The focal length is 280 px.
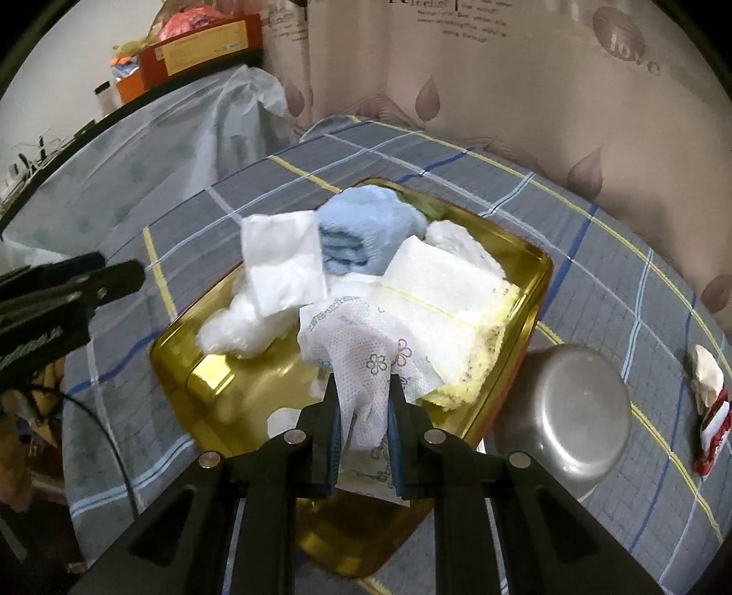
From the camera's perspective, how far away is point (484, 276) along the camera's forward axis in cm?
14.2

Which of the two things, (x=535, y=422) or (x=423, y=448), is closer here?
(x=423, y=448)

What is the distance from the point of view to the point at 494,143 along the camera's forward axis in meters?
0.343

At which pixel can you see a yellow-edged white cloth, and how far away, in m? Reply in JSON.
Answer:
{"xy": [438, 293], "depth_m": 0.140}

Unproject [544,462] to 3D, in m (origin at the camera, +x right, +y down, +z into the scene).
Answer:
(0.095, 0.081, 0.111)

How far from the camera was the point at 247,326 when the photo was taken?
16.4 centimetres

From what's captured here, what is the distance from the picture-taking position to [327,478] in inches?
2.61

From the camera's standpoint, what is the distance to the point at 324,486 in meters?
0.063

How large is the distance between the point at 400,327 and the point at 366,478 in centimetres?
6.4

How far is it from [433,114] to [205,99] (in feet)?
1.922

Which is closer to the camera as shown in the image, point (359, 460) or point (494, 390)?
point (359, 460)

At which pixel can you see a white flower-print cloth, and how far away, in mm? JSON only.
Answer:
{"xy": [361, 352], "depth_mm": 106}

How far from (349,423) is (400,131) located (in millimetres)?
475

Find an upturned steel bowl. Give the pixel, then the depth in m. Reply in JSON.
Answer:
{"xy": [567, 412], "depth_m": 0.118}

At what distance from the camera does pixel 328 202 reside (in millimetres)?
183

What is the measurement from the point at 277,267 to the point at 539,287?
0.545 feet

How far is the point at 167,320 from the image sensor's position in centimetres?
20.5

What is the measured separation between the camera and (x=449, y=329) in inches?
5.25

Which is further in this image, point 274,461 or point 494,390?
point 494,390

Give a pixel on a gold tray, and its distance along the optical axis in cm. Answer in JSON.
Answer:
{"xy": [525, 261], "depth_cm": 18.9}

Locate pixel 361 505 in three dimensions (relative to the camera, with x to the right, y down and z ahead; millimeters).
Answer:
(-2, 107, 128)

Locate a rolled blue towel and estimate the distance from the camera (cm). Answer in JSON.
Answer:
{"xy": [361, 228], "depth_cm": 16.2}
